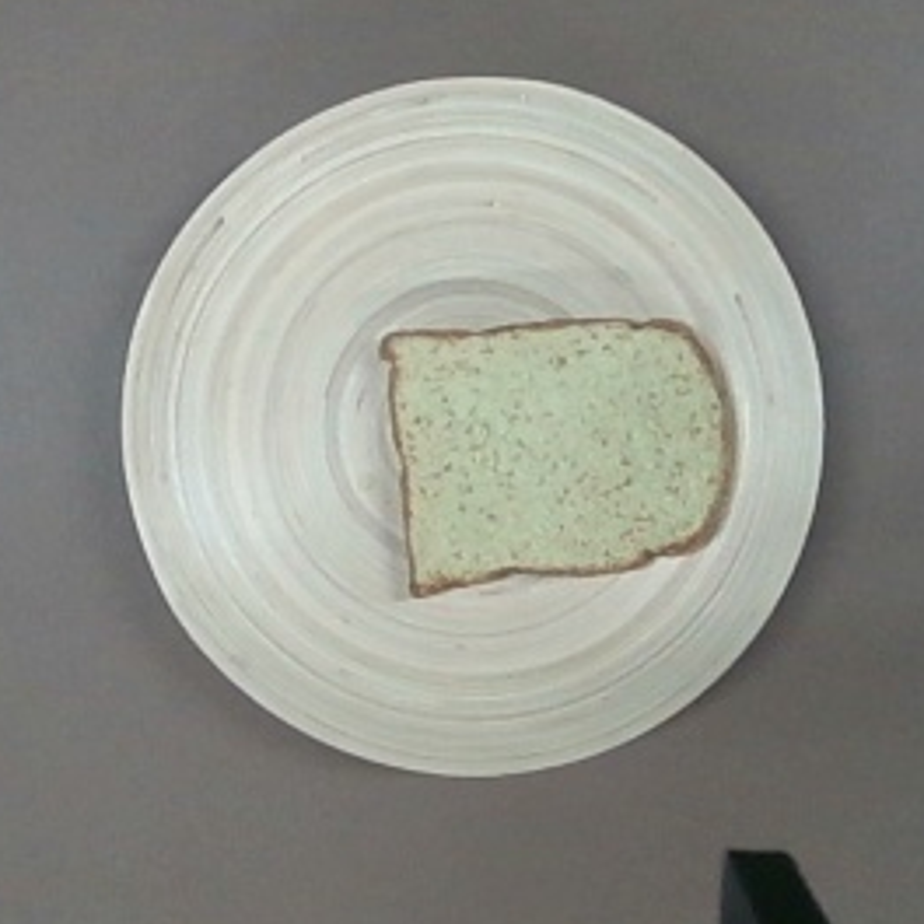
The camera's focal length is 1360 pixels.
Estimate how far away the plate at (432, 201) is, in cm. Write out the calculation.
True span ≈ 29.9 cm
Edges: (124, 428), (820, 428)
Span in the image = 820 - 124 = 696 px
Distance from the camera = focal length · true span / span in the image = 1360 · 29.9 / 696 = 58.4 cm
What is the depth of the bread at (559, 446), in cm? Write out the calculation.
True span ≈ 14.3 cm
Edges: (399, 466), (733, 426)
Span in the image = √((733 - 399)² + (466 - 426)²) = 336 px
Distance from the camera = focal length · true span / span in the image = 1360 · 14.3 / 336 = 57.9 cm
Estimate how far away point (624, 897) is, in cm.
62.1
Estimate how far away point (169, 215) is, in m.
0.628
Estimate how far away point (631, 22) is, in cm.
61.5
